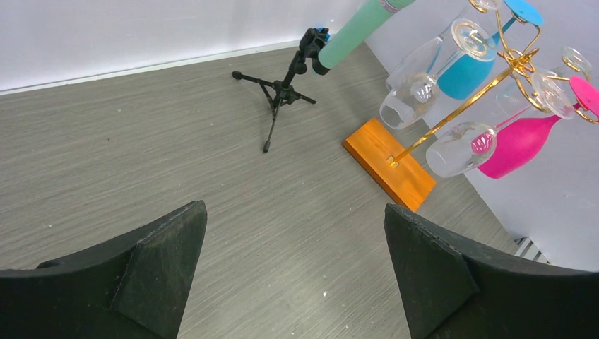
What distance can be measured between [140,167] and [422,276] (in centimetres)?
48.8

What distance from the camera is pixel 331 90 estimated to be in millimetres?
740

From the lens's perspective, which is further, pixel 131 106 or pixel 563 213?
pixel 563 213

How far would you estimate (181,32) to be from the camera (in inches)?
22.49

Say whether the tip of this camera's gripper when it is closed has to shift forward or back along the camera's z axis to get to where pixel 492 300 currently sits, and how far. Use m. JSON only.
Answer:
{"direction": "back", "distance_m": 0.083}

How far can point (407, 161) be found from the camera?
2.278 feet

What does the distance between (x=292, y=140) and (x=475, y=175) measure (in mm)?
496

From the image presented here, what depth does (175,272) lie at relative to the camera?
0.369ft

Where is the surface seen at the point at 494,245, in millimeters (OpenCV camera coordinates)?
(459, 177, 709)

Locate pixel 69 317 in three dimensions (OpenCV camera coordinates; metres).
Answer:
(-0.047, 0.030, 0.061)

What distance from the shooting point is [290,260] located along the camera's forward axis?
0.512 meters

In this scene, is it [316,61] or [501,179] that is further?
[501,179]

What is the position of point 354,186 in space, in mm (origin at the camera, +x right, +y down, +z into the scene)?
(113, 35, 632)

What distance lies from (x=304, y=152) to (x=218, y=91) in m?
0.212

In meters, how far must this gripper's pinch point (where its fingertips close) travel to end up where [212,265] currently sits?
0.362

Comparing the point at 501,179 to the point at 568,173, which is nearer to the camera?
the point at 568,173

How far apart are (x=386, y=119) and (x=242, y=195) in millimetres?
279

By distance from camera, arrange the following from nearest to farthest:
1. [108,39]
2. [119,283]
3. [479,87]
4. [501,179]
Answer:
[119,283] < [108,39] < [479,87] < [501,179]

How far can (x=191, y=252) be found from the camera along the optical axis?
12.9cm

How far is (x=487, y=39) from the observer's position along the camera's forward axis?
0.399m

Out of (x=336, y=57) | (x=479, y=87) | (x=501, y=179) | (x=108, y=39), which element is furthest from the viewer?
(x=501, y=179)

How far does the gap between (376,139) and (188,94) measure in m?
0.407

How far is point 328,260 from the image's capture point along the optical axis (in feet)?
1.762

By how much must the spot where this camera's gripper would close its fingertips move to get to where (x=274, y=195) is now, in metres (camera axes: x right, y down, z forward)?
(-0.042, 0.028, 0.405)

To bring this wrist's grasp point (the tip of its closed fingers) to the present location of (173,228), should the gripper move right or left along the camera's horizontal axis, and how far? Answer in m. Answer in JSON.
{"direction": "left", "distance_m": 0.042}

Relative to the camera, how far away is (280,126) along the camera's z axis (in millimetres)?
632

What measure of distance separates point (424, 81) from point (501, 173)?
0.215 meters
